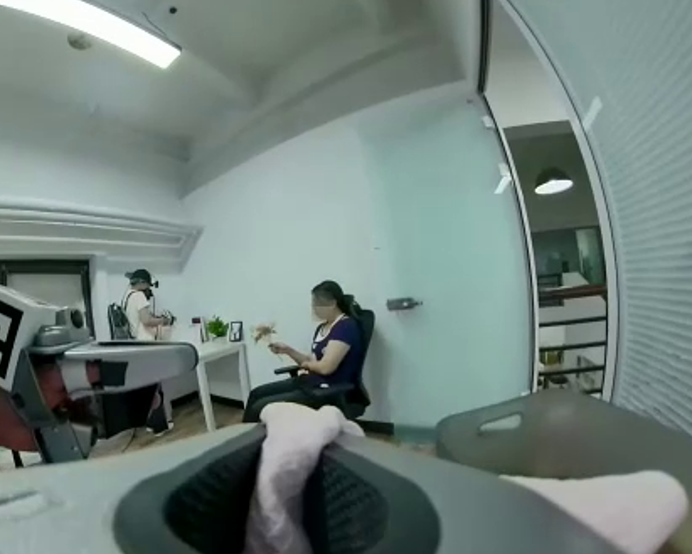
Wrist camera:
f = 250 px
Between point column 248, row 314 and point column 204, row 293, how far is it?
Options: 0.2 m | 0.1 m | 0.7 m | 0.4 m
0.7 m
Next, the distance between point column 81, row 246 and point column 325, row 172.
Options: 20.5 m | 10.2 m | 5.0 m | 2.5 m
2.5 m
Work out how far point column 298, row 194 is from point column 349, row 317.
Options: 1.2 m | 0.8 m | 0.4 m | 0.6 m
1.2 m
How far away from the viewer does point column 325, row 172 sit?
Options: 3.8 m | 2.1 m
2.1 m
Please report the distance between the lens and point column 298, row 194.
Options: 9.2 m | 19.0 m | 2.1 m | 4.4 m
2.1 m
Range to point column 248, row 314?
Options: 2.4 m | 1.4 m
2.4 m
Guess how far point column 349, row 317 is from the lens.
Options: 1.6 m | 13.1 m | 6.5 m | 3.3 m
1.6 m
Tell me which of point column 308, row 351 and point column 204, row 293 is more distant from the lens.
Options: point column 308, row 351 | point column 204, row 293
point column 204, row 293
